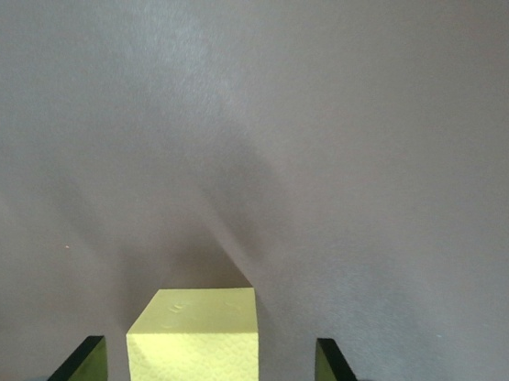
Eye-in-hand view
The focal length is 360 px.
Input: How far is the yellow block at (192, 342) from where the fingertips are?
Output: 0.5in
